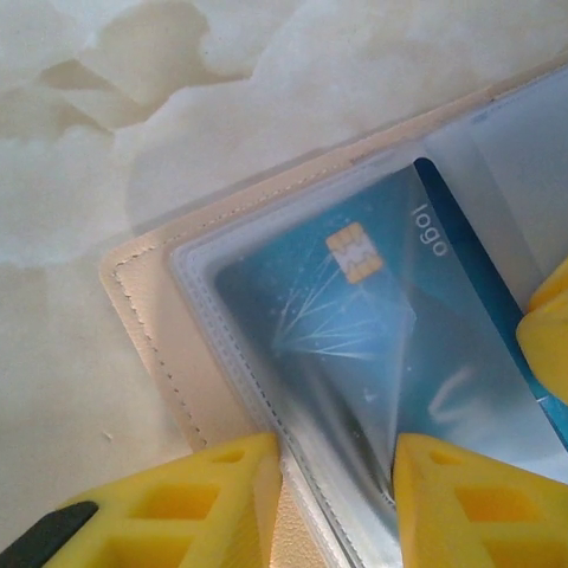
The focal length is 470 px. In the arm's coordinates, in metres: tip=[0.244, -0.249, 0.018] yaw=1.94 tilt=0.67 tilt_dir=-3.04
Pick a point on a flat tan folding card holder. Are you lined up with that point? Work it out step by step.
Flat tan folding card holder: pixel (139, 296)
Where the gripper would land if lowered straight down: (330, 453)
Gap right in the image: about -0.042 m
Gap up in the image: about 0.032 m
Image right, in the arm's axes = (cos(yaw), sin(yaw)) = (cos(1.94), sin(1.94)) = (-0.361, 0.933)
Image up, in the arm's axes = (-sin(yaw), cos(yaw)) = (-0.933, -0.361)
Move = gap right * image right + gap up * image up = -0.042 * (-0.361, 0.933) + 0.032 * (-0.933, -0.361) = (-0.015, -0.051) m
Target = tip + move = (0.244, -0.249) + (-0.015, -0.051) = (0.229, -0.300) m
Distance to move = sqrt((-0.015)^2 + (-0.051)^2) = 0.053 m
Lined up (within 0.02 m)? 0.053 >= 0.02, so no
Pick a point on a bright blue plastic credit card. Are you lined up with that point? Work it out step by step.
Bright blue plastic credit card: pixel (352, 320)
Where the gripper would land if lowered straight down: (330, 453)
Gap right in the image: about 0.003 m
Gap up in the image: about 0.028 m
Image right, in the arm's axes = (cos(yaw), sin(yaw)) = (cos(1.94), sin(1.94)) = (-0.361, 0.933)
Image up, in the arm's axes = (-sin(yaw), cos(yaw)) = (-0.933, -0.361)
Move = gap right * image right + gap up * image up = 0.003 * (-0.361, 0.933) + 0.028 * (-0.933, -0.361) = (-0.027, -0.007) m
Target = tip + move = (0.244, -0.249) + (-0.027, -0.007) = (0.217, -0.256) m
Distance to move = sqrt((-0.027)^2 + (-0.007)^2) = 0.028 m
Lined up (within 0.02 m)? 0.028 >= 0.02, so no
